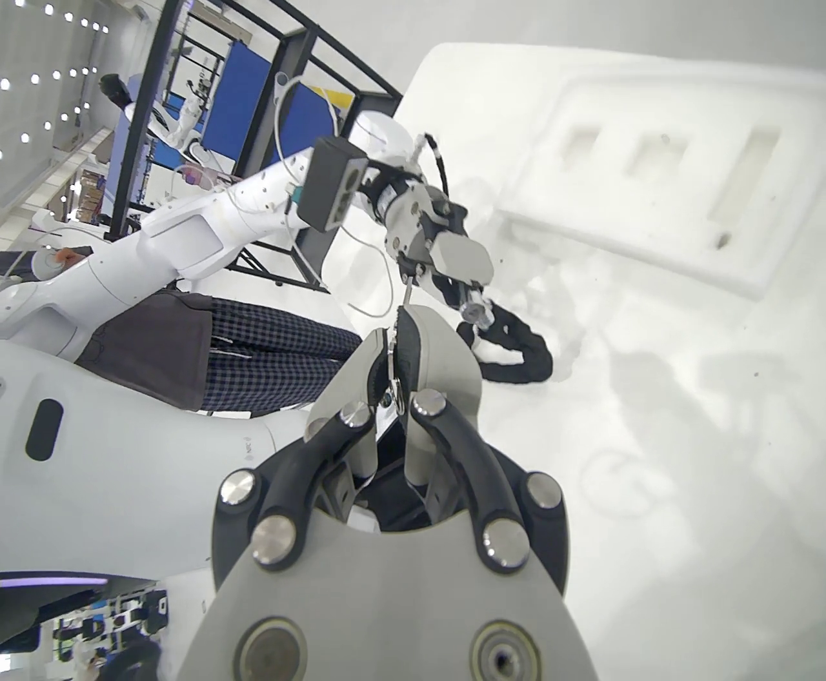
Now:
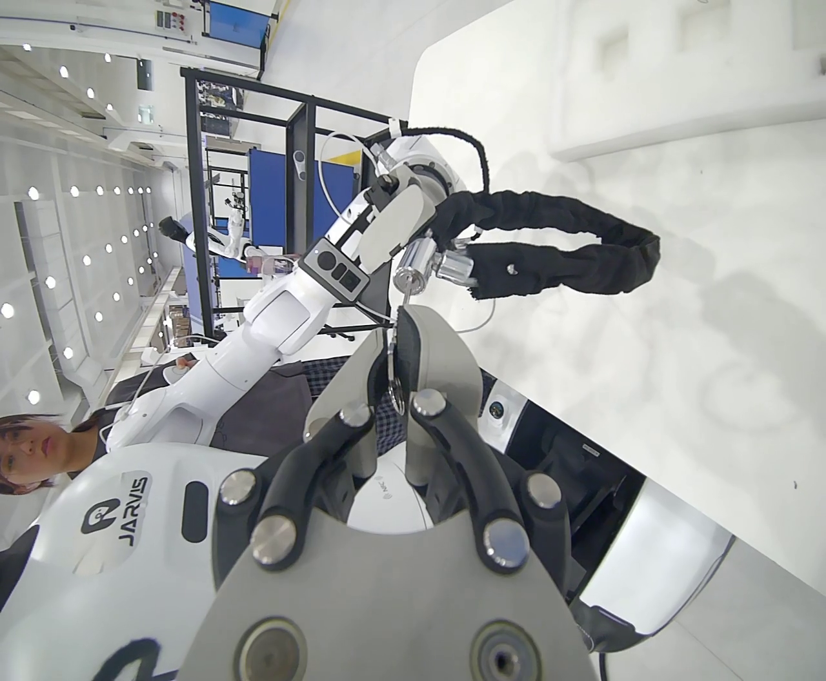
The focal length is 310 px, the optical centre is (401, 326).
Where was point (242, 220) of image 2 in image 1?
[200, 110]
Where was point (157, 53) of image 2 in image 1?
out of view
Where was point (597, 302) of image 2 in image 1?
[486, 348]
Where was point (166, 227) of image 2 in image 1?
[108, 84]
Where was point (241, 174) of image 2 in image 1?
[217, 59]
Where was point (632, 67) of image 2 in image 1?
[587, 168]
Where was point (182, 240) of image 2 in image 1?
[121, 105]
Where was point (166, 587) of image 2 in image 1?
[0, 495]
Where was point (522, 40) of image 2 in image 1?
[521, 88]
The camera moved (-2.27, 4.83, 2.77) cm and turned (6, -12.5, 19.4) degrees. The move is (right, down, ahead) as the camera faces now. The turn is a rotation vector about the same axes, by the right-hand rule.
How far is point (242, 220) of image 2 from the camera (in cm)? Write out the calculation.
In image 1: (200, 110)
Lens distortion: too large to triangulate
Estimated depth: about 256.7 cm
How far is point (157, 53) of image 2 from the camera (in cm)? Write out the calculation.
In image 1: out of view, so can't triangulate
Estimated depth: about 381.5 cm
